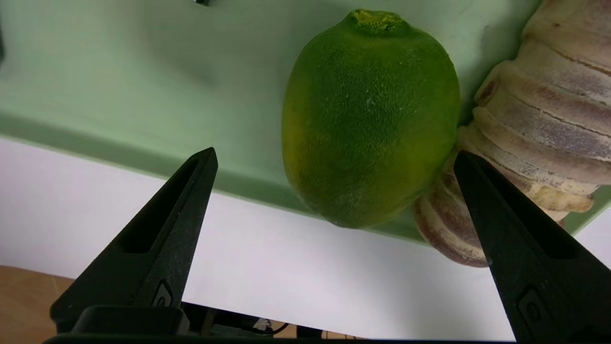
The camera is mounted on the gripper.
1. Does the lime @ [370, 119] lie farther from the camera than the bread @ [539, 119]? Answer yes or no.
no
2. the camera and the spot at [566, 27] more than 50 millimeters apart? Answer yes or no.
yes
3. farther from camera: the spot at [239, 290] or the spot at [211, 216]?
the spot at [239, 290]
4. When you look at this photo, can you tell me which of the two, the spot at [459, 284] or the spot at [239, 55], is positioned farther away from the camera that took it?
the spot at [459, 284]
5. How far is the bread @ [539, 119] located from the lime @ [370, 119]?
roughly 71 millimeters
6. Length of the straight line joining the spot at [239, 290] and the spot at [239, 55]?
roughly 180 millimeters
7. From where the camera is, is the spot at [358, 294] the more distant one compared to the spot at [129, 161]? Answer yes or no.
yes
